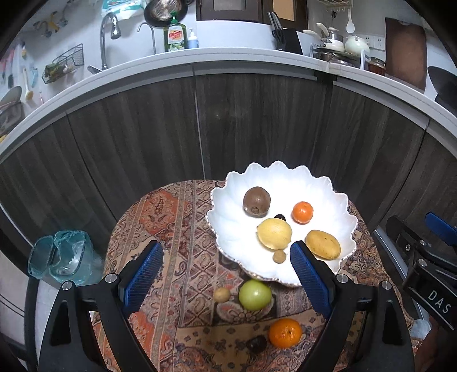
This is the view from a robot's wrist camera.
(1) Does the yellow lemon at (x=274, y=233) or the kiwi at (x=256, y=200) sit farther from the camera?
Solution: the kiwi
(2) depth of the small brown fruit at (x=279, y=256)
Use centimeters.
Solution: Its depth is about 27.3 centimeters.
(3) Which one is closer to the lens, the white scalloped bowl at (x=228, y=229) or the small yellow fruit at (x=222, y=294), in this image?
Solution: That would be the small yellow fruit.
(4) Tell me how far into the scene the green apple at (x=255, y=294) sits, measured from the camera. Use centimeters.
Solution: That's 21.3 centimeters.
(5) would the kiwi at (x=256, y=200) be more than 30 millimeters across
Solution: yes
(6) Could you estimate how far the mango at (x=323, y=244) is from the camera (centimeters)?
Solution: Roughly 25.8 centimeters from the viewpoint.
